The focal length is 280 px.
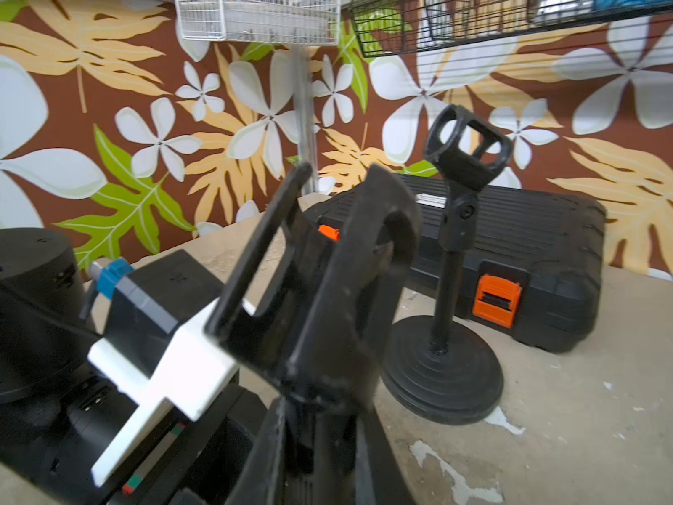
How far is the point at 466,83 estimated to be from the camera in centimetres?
50.4

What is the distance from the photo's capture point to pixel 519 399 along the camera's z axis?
0.859ft

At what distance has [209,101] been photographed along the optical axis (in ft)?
1.87

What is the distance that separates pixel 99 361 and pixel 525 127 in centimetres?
58.1

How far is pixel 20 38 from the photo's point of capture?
355 millimetres

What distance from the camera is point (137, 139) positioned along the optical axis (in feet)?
1.61

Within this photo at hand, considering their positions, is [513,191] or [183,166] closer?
[513,191]

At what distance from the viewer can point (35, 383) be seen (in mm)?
121

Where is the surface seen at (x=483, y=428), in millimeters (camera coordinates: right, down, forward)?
(118, 133, 241)

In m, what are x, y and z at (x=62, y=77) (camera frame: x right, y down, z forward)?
(-0.419, -0.249, 0.396)

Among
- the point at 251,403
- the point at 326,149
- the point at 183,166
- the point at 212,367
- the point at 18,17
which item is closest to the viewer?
the point at 212,367

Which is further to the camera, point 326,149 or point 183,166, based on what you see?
point 326,149

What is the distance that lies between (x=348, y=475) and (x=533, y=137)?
0.55 m

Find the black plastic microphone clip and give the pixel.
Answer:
[326, 261]

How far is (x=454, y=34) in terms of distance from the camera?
0.48m

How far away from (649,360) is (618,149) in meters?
0.27

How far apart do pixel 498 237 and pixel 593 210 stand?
0.17 meters

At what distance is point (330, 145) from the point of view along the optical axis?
750 mm
